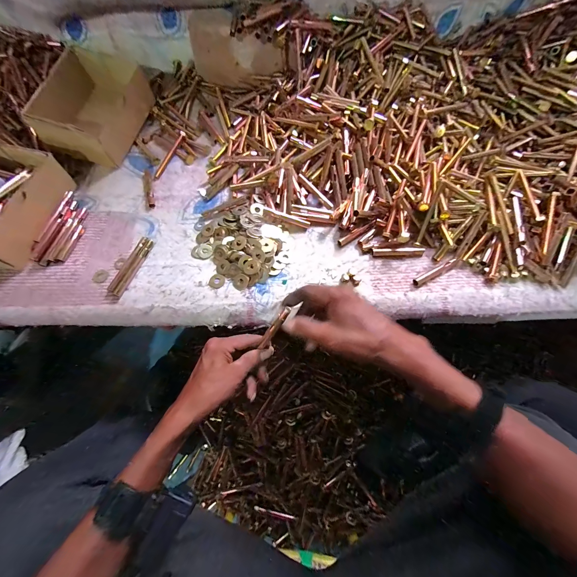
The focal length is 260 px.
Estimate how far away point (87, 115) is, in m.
0.44
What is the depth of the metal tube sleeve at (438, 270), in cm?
41.1
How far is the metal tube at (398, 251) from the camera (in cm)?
43.3
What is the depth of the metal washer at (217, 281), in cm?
41.2
